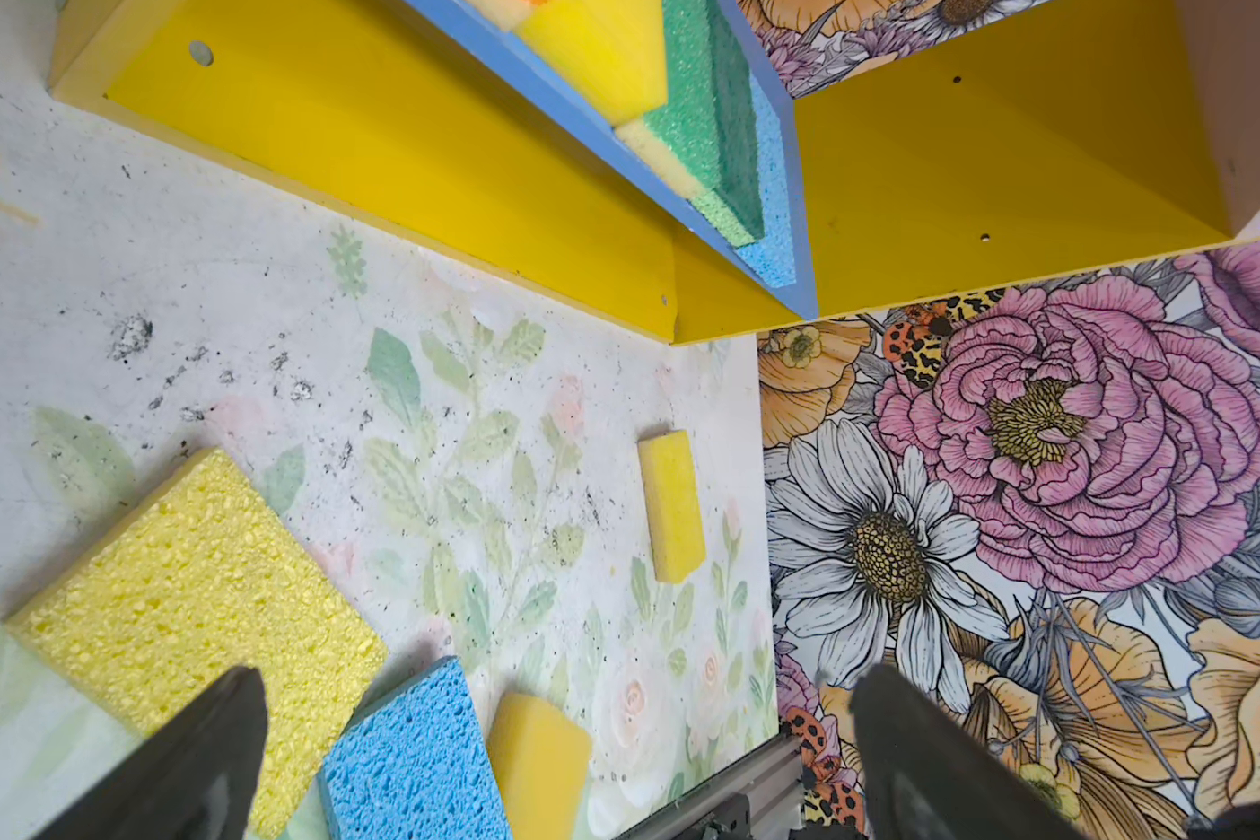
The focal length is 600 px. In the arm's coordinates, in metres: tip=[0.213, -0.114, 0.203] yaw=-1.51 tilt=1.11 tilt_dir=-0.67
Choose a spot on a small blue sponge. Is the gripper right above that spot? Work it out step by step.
Small blue sponge: at (420, 830)
Where the gripper would land: (107, 622)
Gap right in the image ≈ 0.136 m
Gap up in the image ≈ -0.096 m
Image right, in the arm's axes = (cos(yaw), sin(yaw)) = (cos(-1.51), sin(-1.51)) = (0.061, -0.998)
Image up, in the arm's axes = (-sin(yaw), cos(yaw)) = (0.998, 0.061)
Move = gap right × image right + gap up × image up = 0.136 × (0.061, -0.998) + (-0.096) × (0.998, 0.061) = (-0.088, -0.142) m
Target = tip + move = (0.213, -0.114) + (-0.088, -0.142) = (0.125, -0.256) m
Length of the move = √((-0.088)² + (-0.142)²) = 0.167 m
Lined up (within 0.02 m)? 0.167 ≥ 0.02, so no
